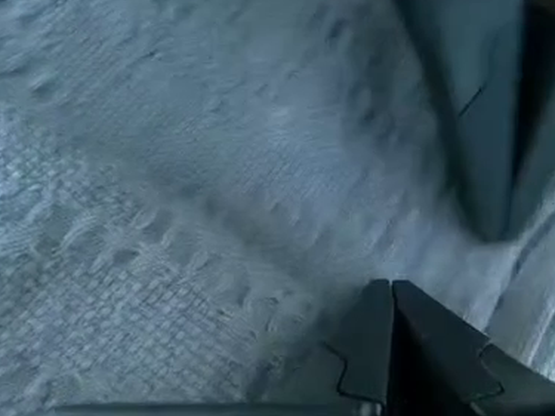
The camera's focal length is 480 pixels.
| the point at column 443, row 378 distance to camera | 0.063 m. |
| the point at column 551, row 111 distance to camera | 0.100 m. |
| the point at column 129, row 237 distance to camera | 0.112 m. |
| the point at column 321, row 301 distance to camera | 0.110 m. |
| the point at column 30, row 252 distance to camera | 0.110 m. |
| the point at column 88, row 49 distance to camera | 0.121 m. |
